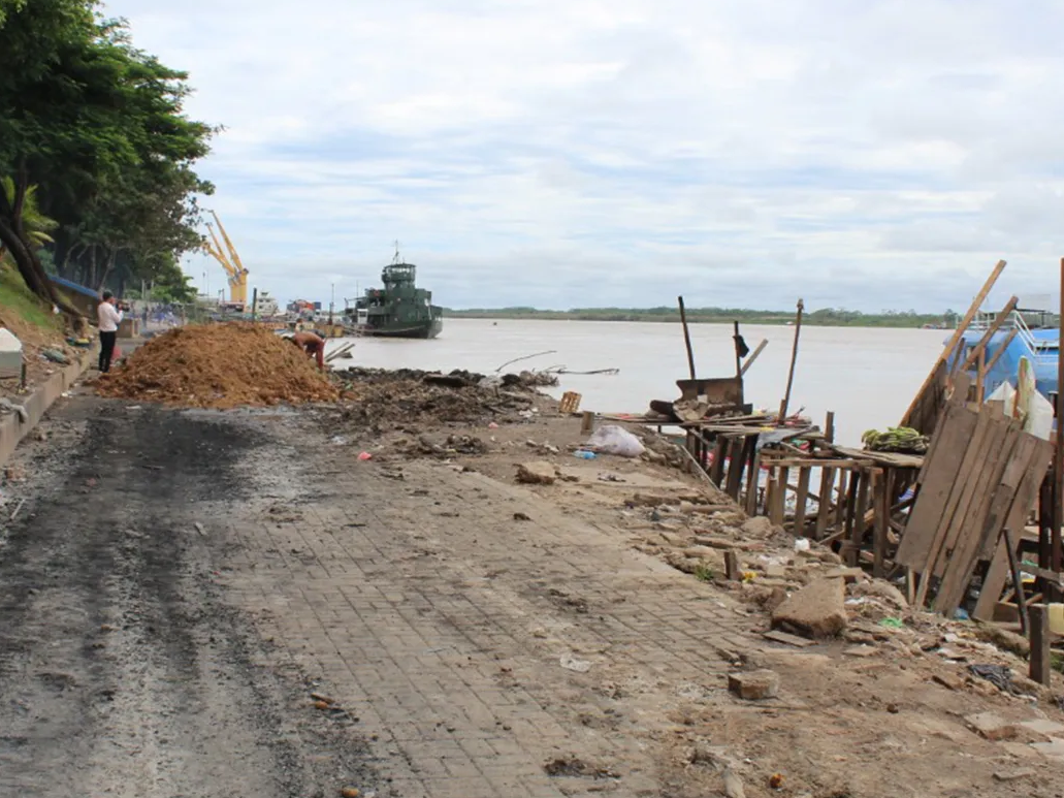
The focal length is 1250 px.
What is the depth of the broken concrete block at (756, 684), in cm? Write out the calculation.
Opposite edges: (728, 687), (779, 682)
Actual size ≈ 24.4 cm
Apparent size = sqrt((779 - 728)^2 + (687 - 682)^2) = 51 px
Distance = focal length * actual size / apparent size = 1250 * 24.4 / 51 = 598.0 cm
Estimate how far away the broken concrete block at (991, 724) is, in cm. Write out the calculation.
Opposite edges: (967, 716), (1015, 737)
Actual size ≈ 23.3 cm
Apparent size = sqrt((1015 - 967)^2 + (737 - 716)^2) = 52 px
Distance = focal length * actual size / apparent size = 1250 * 23.3 / 52 = 560.1 cm
